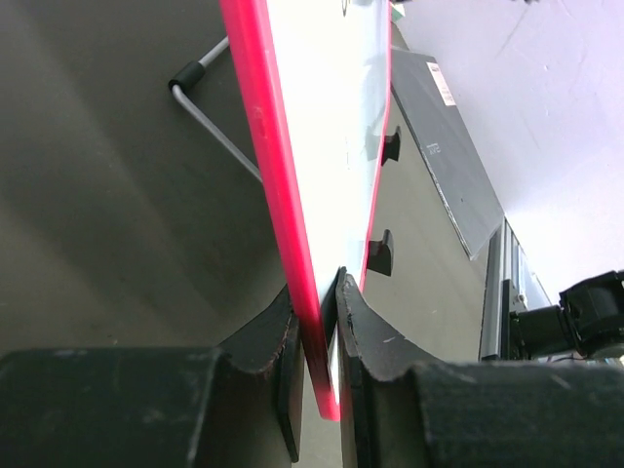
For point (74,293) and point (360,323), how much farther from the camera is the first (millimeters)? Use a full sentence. Measured from the camera, point (74,293) sits behind point (360,323) by 42 millimetres.
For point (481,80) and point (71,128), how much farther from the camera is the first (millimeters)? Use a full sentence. Measured from the camera, point (481,80) sits behind point (71,128) by 512 millimetres.
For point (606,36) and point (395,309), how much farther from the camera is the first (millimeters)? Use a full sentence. Measured from the camera, point (606,36) sits behind point (395,309) by 265 millimetres.
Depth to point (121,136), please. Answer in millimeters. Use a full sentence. Point (121,136) sits 172 millimetres from the camera.
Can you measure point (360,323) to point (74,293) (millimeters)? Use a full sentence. Point (74,293) lies at a distance from point (360,323) of about 107 millimetres.
